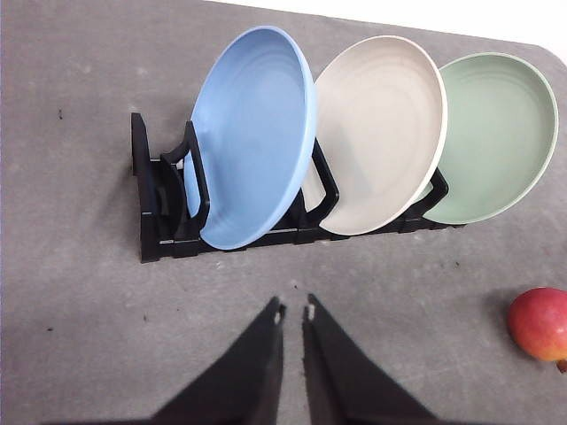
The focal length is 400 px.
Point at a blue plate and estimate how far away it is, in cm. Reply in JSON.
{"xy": [254, 112], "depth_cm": 40.0}
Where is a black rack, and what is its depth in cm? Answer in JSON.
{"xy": [168, 229], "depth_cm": 39.3}
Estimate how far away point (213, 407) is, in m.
0.070
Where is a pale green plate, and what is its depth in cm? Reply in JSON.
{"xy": [500, 99], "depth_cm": 47.0}
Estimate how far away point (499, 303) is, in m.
0.484
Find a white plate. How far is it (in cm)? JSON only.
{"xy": [381, 92], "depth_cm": 42.5}
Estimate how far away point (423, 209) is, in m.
0.484
